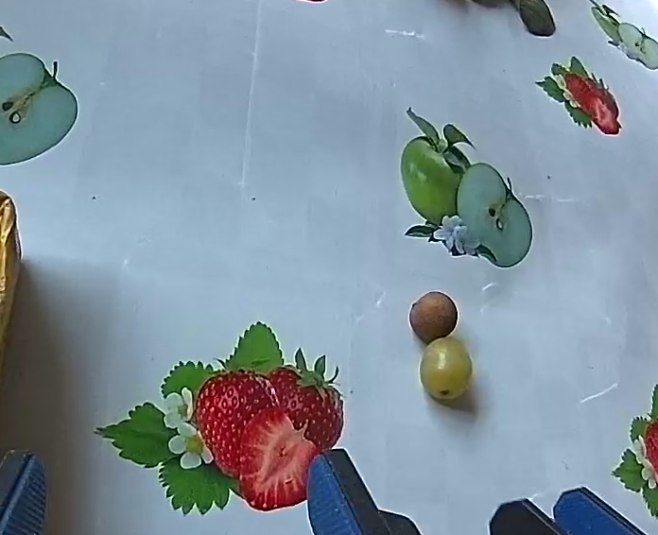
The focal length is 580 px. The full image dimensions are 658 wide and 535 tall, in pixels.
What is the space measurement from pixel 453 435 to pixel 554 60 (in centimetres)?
31.7

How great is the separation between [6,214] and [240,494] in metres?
0.133

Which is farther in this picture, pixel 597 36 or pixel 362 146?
pixel 597 36

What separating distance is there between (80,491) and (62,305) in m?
0.073

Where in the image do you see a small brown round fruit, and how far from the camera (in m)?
(434, 317), 0.256 m

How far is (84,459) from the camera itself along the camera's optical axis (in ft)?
0.606

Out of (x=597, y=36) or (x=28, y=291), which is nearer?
(x=28, y=291)

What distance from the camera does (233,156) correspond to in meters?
0.266

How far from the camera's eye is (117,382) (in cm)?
20.3

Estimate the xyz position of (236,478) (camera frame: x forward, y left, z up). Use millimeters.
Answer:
(204, 32, -78)

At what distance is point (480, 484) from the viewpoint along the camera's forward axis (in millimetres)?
243

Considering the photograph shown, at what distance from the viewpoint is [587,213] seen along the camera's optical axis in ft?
1.182

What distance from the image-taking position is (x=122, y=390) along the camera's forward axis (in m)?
0.203

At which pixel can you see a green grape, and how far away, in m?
(446, 369), 0.244 m

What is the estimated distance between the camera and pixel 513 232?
323 mm

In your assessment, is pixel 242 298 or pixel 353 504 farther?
pixel 242 298

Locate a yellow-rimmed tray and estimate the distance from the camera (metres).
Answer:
(7,279), 0.169 metres

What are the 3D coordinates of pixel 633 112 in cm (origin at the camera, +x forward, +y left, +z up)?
(44.6, -27.2, 13.3)

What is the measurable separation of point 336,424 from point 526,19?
35.9 centimetres

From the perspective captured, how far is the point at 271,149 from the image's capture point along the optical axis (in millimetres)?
275
